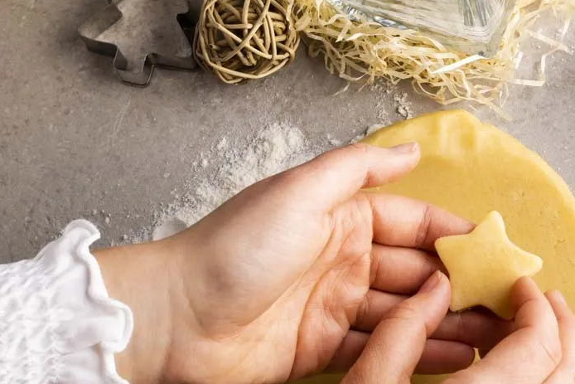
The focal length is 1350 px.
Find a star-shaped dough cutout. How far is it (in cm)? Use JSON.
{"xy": [485, 266], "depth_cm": 57.3}
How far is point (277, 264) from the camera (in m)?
0.546
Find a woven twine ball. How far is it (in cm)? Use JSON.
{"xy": [244, 31], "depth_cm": 61.7}
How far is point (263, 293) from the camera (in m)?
0.551
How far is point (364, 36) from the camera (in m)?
0.625
